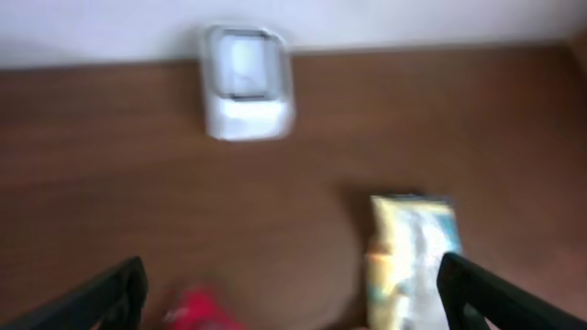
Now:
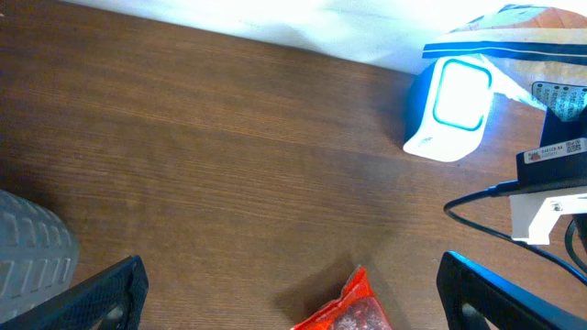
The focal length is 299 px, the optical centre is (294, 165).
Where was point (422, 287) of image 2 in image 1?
[282, 276]
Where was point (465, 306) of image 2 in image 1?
on the gripper
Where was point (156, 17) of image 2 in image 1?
out of view
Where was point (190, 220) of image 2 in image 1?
out of view
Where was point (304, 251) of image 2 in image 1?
hidden
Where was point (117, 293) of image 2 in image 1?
on the gripper
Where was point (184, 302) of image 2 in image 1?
out of view
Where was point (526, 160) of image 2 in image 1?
moved
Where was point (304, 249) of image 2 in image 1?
hidden
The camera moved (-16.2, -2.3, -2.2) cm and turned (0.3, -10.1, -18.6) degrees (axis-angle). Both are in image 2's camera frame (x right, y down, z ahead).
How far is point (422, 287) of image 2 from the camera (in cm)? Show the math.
Same point in image 1: (282, 276)
Lens distortion: small
Corrected for the turn = (282, 276) rotated by (-0.3, 10.1, 18.6) degrees = (299, 276)
Disparity in x = 299 - 422 = -123 px
Pixels from centre = 299 - 294 = 5 px
Depth = (focal length * move right - pixels from centre * move ahead) / disparity = (299 * (-16.2) - 5 * (-2.2)) / (-123) = (-4843.8 - (-11)) / (-123) = -4832.8 / (-123) = 39.3 cm
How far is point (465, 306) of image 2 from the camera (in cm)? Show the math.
Same point in image 1: it moves with the camera, so can't triangulate
Depth: about 8.0 cm
